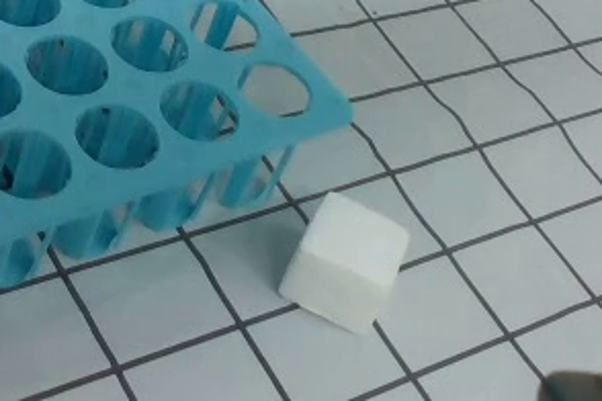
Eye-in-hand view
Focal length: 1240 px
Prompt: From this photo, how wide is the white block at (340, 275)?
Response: For the white block at (340, 275), the width is 34 millimetres.

